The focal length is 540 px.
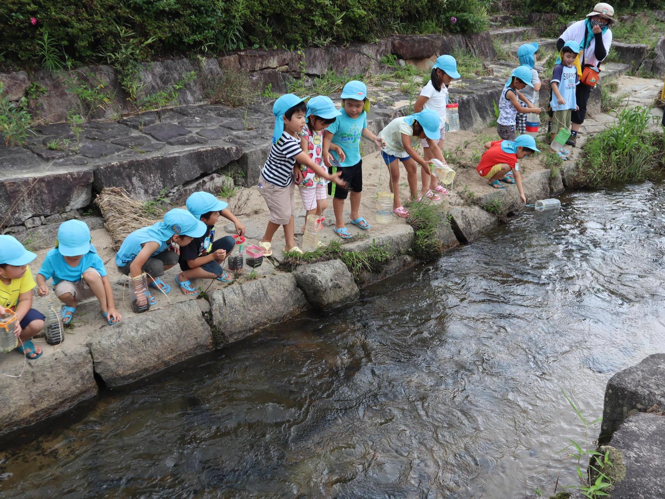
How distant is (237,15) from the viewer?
22.3ft

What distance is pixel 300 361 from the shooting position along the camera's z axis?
3860 mm

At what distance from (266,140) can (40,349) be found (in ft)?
10.8

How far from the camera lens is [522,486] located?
2.96m

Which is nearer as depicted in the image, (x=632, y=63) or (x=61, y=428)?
(x=61, y=428)

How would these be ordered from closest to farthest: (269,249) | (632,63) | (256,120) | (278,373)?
1. (278,373)
2. (269,249)
3. (256,120)
4. (632,63)

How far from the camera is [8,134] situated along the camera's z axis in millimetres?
4725

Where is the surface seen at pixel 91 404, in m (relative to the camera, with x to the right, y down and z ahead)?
(-1.53, 0.98, 3.38)

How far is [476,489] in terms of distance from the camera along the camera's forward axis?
2.93 meters

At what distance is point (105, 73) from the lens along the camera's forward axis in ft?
19.0

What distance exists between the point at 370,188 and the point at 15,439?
404 centimetres

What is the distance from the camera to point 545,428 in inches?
132

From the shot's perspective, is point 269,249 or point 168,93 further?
point 168,93

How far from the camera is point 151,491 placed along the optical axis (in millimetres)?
2845

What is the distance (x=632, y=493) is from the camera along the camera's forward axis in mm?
2280

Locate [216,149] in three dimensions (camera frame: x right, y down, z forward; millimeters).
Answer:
(-1139, -977, 5274)

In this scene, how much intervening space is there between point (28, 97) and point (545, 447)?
542 cm

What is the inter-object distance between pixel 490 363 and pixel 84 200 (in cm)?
353

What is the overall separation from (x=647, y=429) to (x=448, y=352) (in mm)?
1577

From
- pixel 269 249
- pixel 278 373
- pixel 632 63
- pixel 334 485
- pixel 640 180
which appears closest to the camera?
pixel 334 485

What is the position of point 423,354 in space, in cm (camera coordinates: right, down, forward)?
(67, 77, 397)

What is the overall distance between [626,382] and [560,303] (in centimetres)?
185

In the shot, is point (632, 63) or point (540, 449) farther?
point (632, 63)
